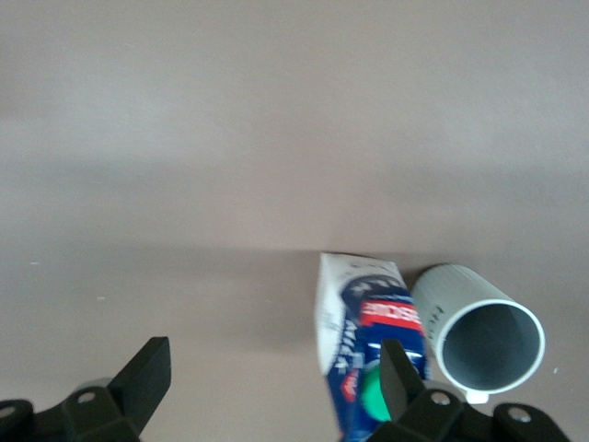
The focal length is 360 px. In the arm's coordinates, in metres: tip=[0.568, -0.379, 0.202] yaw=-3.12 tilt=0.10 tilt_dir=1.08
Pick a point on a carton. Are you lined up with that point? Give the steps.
Carton: pixel (364, 354)
Going straight down, the gripper lands at: (297, 250)
Gap right in the picture ≈ 0.045 m
Gap up in the picture ≈ -0.014 m
Picture right, in the arm's axes = (cos(yaw), sin(yaw)) = (cos(-3.12), sin(-3.12)) = (-1.000, -0.022)
Picture up, in the arm's axes = (-sin(yaw), cos(yaw)) = (0.022, -1.000)
Move = gap right · picture right + gap up · picture up = 0.045 · (-1.000, -0.022) + (-0.014) · (0.022, -1.000) = (-0.045, 0.013) m
Goal = tip + move = (0.568, -0.379) + (-0.045, 0.013) = (0.523, -0.366) m
Distance to move = √((-0.045)² + 0.013²) = 0.047 m
Lined up (within 0.02 m)? 0.047 ≥ 0.02, so no
